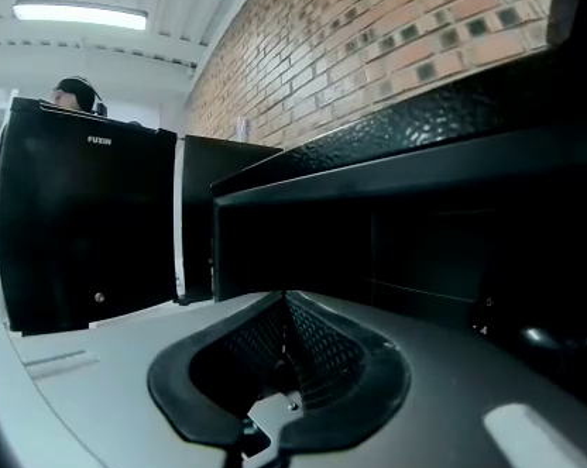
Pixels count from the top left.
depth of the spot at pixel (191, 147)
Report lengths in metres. approximately 0.526 metres
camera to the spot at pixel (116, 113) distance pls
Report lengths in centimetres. approximately 189.6 centimetres
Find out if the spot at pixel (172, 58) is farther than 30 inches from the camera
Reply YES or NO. YES
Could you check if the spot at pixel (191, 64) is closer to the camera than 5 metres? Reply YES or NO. YES
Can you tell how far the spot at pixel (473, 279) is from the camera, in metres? approximately 0.299 metres
